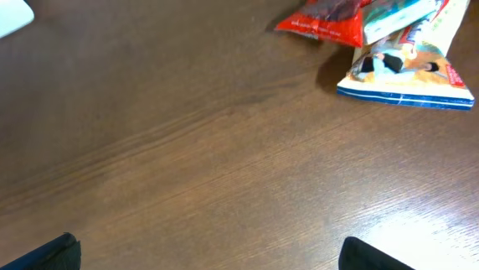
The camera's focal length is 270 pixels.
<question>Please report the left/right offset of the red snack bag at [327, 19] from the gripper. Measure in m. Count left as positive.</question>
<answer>-0.142</answer>
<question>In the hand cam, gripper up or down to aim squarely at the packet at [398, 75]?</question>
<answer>up</answer>
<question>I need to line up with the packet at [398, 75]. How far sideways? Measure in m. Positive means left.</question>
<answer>-0.211</answer>
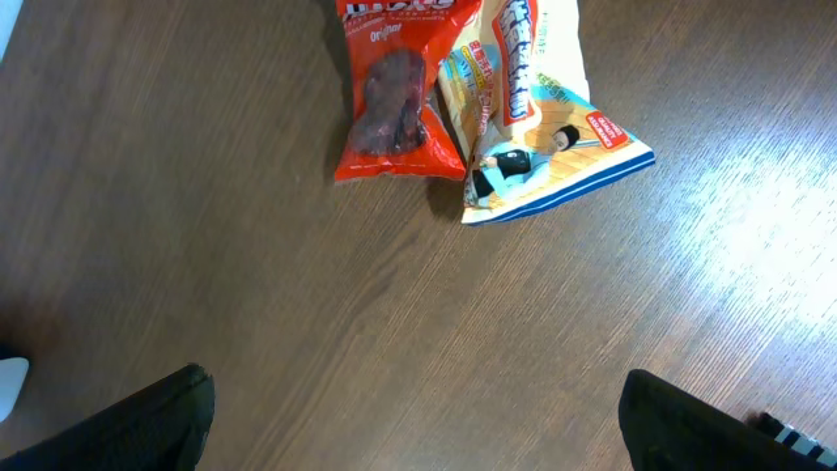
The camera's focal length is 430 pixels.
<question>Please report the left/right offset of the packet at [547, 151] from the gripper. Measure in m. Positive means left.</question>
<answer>-0.089</answer>
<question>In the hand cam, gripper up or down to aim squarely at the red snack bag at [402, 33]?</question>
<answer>up</answer>
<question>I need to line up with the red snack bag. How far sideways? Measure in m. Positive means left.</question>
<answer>+0.010</answer>
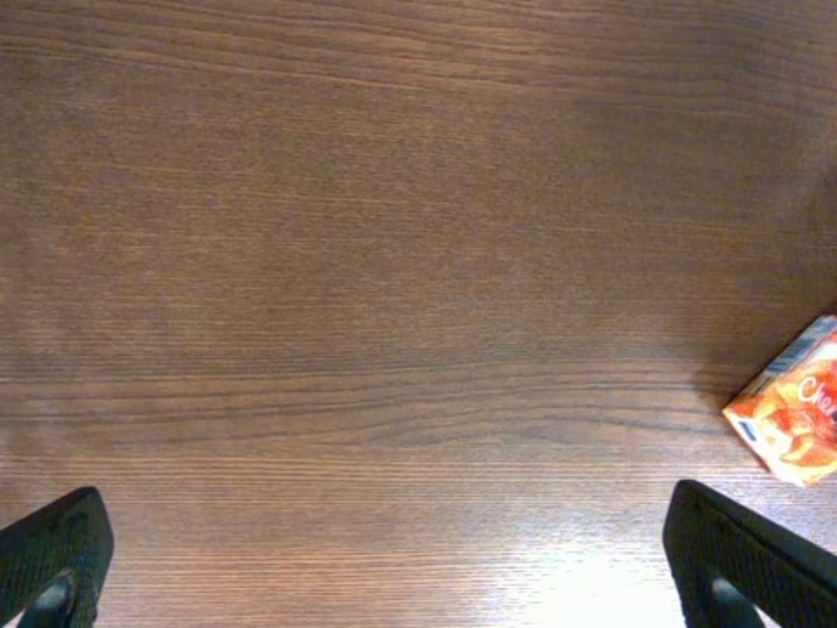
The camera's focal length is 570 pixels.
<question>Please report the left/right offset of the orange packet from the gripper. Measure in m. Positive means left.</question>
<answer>-0.217</answer>
